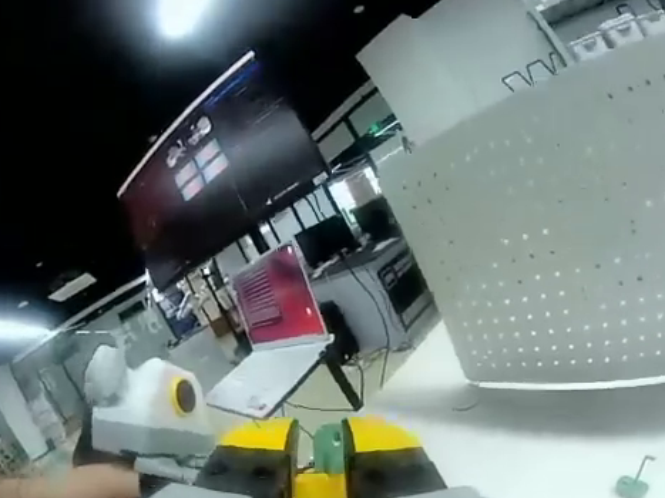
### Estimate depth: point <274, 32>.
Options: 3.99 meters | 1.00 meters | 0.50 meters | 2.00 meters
2.00 meters

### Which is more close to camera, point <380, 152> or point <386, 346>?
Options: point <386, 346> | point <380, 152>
point <386, 346>

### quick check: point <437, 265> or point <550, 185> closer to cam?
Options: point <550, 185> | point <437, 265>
point <550, 185>

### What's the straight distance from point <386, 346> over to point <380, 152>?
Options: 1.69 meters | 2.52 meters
2.52 meters

